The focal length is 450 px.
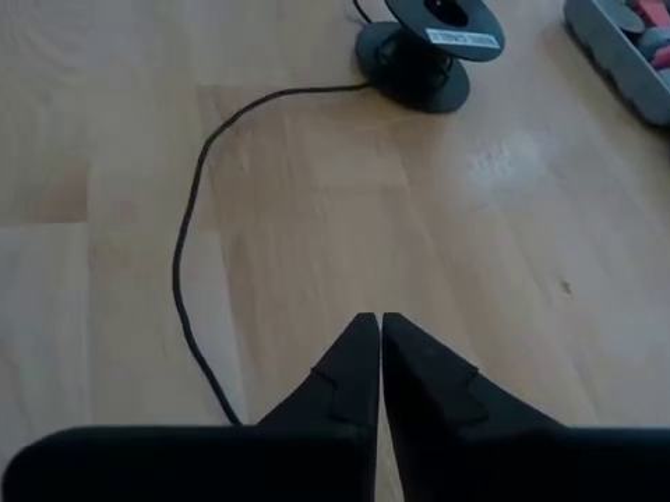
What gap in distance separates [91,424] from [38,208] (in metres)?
0.07

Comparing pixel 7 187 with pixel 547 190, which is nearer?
pixel 7 187

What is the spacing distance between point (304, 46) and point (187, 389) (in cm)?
17.6

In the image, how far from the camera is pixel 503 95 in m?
0.26

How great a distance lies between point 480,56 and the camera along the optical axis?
0.21m

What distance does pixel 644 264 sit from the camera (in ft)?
0.73

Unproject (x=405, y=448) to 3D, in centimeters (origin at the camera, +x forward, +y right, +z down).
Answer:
(8.0, 1.3, 3.5)

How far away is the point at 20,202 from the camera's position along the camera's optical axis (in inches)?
5.99

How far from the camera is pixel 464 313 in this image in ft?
0.59

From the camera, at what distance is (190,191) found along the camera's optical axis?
0.17 m

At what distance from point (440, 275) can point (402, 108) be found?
0.09 metres

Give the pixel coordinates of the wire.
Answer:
(177, 267)

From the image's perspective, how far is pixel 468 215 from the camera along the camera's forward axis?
20.6 centimetres

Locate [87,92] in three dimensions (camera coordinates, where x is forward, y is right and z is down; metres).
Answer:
(0.181, -0.099, -0.063)

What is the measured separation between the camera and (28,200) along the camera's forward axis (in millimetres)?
153

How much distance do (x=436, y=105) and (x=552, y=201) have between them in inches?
3.00

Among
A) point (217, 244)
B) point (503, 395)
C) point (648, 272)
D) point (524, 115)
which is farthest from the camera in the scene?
point (524, 115)

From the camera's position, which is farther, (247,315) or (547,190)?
(547,190)
